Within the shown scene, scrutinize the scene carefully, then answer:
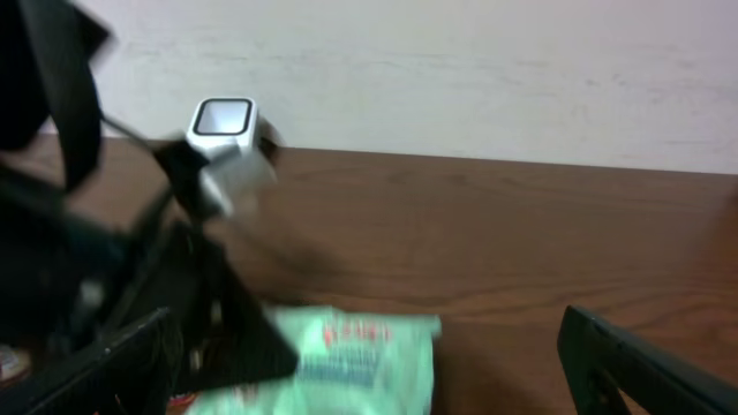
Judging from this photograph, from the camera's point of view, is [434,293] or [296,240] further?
[296,240]

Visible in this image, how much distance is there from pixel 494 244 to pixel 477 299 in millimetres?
88

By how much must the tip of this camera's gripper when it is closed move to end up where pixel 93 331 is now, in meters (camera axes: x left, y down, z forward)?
(0.098, 0.010, 0.039)

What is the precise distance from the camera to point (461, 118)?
0.563 m

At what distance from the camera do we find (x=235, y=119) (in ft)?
1.673

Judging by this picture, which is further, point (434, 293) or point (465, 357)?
point (434, 293)

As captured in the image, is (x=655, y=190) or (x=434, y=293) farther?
(x=655, y=190)

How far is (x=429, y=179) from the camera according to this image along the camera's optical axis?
52.8cm

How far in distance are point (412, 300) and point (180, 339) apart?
259 millimetres

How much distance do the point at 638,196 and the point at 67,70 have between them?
602 mm

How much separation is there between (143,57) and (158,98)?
0.063 m

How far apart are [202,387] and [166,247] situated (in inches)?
2.69

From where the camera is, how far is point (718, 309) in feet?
1.073

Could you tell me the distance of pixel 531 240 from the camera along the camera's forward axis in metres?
0.411

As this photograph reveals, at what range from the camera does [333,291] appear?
0.339 meters

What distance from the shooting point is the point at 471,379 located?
0.266 m

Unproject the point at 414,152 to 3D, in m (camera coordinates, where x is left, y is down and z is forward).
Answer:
(-0.078, -0.085, 0.599)

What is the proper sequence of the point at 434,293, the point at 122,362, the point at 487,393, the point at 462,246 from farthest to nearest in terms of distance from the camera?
the point at 462,246
the point at 434,293
the point at 487,393
the point at 122,362

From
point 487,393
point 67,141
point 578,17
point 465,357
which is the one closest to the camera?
point 67,141

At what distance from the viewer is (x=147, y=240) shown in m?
0.168

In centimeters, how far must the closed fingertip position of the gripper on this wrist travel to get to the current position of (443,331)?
22.7

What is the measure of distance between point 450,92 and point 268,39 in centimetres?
27.3

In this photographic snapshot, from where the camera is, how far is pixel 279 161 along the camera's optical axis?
1.864 feet

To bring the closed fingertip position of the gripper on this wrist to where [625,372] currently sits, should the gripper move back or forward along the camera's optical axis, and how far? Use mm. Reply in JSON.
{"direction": "back", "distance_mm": 23}

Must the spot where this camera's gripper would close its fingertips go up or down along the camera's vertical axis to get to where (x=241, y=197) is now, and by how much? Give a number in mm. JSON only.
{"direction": "up", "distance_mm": 39}

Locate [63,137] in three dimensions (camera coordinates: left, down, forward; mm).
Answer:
(104, -24, 128)

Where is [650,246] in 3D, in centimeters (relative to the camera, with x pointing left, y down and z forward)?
(-31.2, 4.4, 40.5)
